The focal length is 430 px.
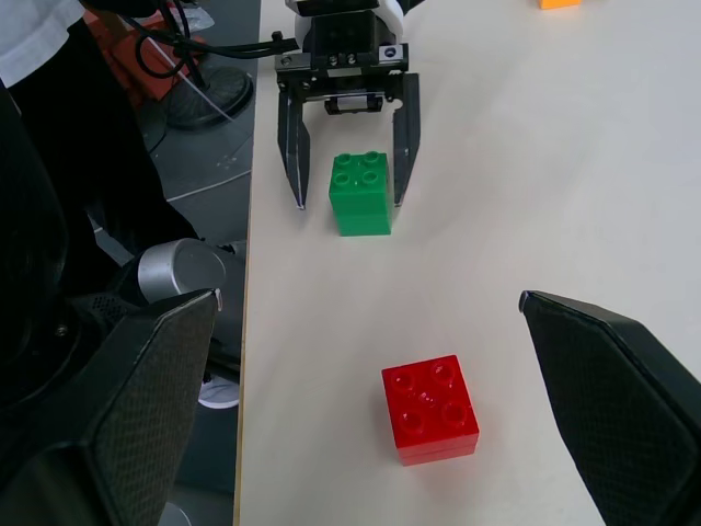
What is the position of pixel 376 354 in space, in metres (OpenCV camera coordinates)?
(0.016, 0.047, 0.222)

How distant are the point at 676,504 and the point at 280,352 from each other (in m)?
0.191

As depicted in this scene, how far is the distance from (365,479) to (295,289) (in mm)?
110

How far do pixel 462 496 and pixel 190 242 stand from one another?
0.323 m

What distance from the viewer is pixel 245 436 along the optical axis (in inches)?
8.14

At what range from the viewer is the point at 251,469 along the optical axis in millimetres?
197

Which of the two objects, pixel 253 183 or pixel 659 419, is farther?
pixel 253 183

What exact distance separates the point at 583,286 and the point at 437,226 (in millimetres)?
86

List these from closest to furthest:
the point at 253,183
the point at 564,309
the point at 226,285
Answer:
the point at 564,309 < the point at 253,183 < the point at 226,285

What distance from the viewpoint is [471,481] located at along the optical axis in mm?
180

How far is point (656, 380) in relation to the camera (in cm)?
6.2

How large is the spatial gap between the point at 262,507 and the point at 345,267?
0.131 m

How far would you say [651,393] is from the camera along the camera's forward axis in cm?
6.2

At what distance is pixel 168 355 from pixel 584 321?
0.074m

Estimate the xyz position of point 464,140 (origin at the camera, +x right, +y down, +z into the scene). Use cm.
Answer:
(8.4, -8.5, 29.9)

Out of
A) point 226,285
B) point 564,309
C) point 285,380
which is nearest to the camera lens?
point 564,309

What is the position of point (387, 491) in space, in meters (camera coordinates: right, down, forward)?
(0.018, 0.098, 0.184)

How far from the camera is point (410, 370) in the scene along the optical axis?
0.177 meters

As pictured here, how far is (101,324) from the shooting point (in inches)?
10.98

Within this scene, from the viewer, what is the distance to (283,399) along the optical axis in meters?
0.216

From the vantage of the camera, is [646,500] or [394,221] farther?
[394,221]

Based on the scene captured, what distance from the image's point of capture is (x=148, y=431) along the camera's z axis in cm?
6.6
